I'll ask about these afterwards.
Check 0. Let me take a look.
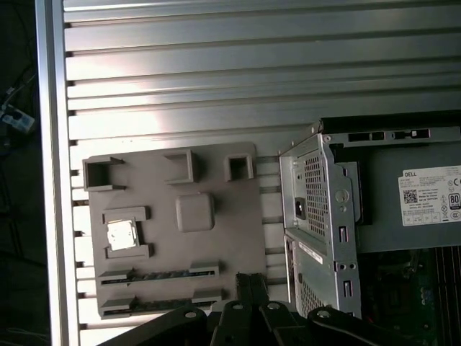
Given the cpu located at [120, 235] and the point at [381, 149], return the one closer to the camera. The point at [381, 149].
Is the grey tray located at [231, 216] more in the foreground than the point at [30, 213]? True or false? True.
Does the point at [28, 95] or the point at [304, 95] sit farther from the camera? The point at [28, 95].
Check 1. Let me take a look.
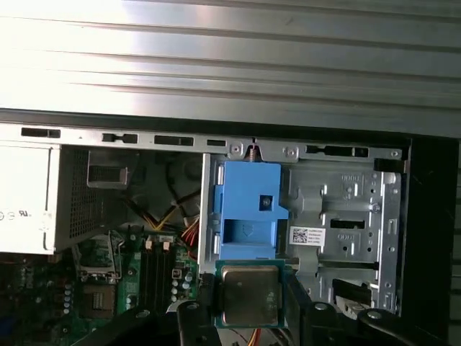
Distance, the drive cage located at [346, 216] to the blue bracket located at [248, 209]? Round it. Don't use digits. Seven centimetres.
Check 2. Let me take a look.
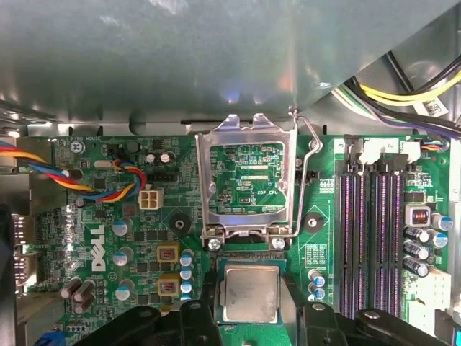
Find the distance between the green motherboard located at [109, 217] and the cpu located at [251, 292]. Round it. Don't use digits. Nine centimetres.
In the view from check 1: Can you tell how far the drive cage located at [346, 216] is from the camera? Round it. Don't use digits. Twenty-one centimetres.
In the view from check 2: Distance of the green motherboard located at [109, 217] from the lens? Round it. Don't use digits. Sixteen centimetres.
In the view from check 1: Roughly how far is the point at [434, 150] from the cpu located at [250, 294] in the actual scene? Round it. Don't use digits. Sixteen centimetres.
